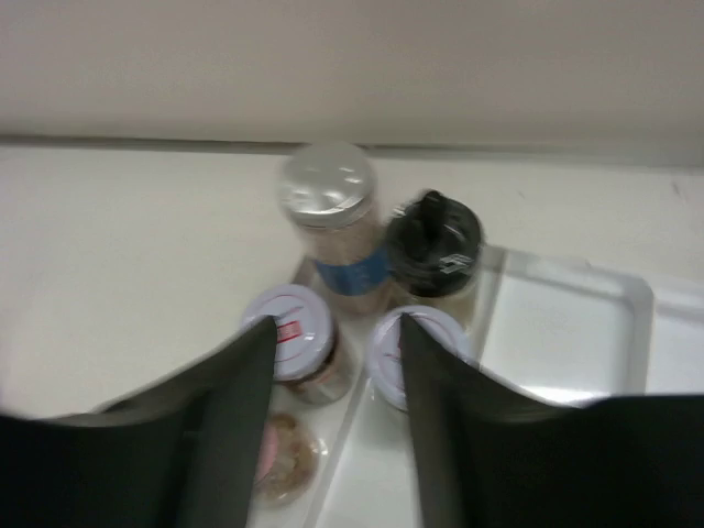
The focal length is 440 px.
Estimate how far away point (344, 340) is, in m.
0.327
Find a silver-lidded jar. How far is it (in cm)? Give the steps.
Location: (328, 178)
Opposite edges: (300, 234), (379, 223)
Span in pixels = sqrt((379 - 300)^2 + (234 - 223)^2) = 80 px
Actual span: about 5.0 cm
Depth = focal length * actual span / span in pixels = 440 * 5.0 / 80 = 27.5 cm
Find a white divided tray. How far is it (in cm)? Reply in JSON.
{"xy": [575, 332], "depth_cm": 33.2}
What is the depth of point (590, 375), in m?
0.315
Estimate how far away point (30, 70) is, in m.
0.474
